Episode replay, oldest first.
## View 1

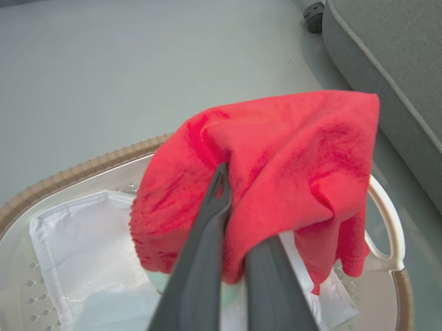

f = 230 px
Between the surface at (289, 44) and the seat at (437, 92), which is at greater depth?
The surface at (289, 44).

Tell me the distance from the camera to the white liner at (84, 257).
20.9 cm.

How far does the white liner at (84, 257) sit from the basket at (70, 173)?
9.0 cm.

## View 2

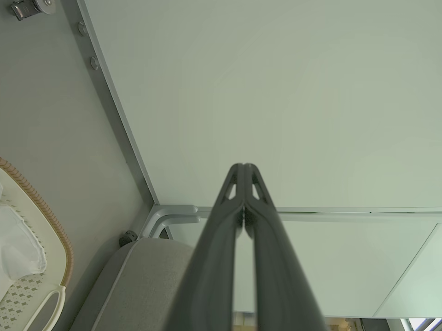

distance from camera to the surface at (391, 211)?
81.2 cm.

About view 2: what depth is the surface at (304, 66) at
55.4 cm.

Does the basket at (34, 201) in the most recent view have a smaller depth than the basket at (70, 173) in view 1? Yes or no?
No.

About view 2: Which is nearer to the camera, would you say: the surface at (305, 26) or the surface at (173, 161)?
The surface at (305, 26).

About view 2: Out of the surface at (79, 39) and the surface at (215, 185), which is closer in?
The surface at (79, 39).

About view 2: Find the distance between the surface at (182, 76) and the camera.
62.1 cm.

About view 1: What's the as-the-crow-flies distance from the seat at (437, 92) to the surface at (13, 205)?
45.2 cm.

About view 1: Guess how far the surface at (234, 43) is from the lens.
44.0 cm.

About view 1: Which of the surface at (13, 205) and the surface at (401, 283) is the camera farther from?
The surface at (401, 283).

